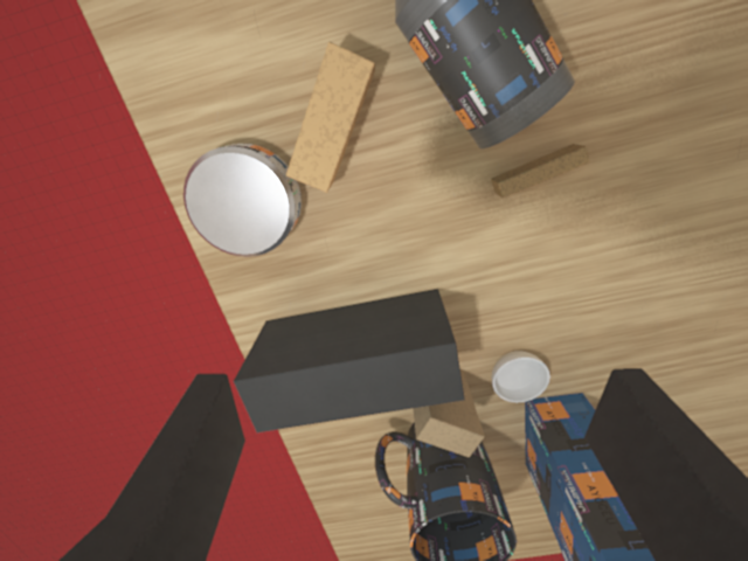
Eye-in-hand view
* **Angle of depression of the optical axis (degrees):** 66 deg
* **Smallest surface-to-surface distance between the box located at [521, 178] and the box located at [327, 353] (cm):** 9.7 cm
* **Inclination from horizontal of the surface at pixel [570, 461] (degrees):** 90 deg
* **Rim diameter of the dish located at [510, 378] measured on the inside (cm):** 5.1 cm
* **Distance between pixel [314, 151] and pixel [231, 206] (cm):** 7.9 cm
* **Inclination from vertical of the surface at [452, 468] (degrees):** 1 deg
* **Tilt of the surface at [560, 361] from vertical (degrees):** 90 deg
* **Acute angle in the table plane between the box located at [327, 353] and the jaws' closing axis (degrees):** 12 deg
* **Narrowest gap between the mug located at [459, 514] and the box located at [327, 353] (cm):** 7.4 cm
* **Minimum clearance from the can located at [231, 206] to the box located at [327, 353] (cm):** 7.4 cm
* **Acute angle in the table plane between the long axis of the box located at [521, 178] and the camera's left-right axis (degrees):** 24 deg
